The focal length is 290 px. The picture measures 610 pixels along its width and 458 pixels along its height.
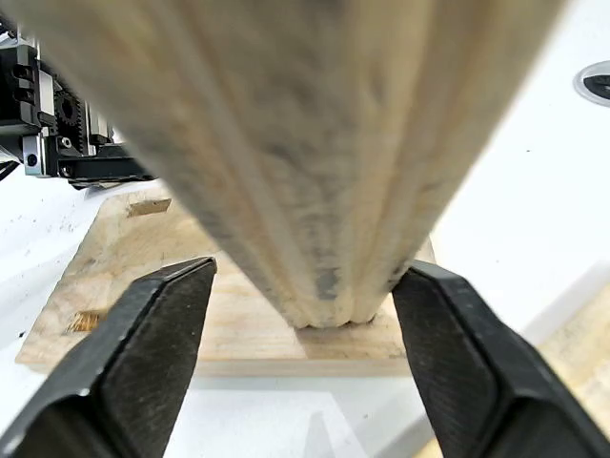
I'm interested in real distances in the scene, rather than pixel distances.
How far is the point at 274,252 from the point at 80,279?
178 mm

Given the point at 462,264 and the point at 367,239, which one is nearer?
the point at 367,239

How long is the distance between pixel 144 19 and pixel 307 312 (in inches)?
3.66

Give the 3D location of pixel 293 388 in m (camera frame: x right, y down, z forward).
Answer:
(-0.004, 0.069, 0.142)

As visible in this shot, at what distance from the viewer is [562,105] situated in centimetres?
20.2

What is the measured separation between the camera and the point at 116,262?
191mm

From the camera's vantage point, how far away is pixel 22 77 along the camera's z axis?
0.12 metres

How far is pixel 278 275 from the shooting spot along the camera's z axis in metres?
0.07

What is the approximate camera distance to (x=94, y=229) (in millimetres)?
218

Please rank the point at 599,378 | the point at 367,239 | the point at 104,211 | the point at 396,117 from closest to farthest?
the point at 396,117, the point at 367,239, the point at 599,378, the point at 104,211

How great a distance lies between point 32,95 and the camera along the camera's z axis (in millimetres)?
129

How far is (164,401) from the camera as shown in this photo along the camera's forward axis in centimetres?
6.4

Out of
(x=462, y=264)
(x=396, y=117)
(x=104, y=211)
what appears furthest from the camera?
(x=104, y=211)

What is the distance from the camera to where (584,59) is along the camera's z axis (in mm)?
221

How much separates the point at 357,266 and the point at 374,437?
0.309 ft

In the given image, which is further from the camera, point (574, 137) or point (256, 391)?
point (574, 137)

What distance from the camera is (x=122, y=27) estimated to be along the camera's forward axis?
0.03 m

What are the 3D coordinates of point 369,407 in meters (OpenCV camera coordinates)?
(0.030, 0.072, 0.130)

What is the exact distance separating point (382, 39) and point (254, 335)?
0.433 ft

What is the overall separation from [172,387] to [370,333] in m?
0.08

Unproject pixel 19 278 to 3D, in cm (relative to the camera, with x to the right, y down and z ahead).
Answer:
(-26.7, 2.9, 27.2)

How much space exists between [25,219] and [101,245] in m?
0.22

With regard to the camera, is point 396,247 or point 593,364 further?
point 593,364
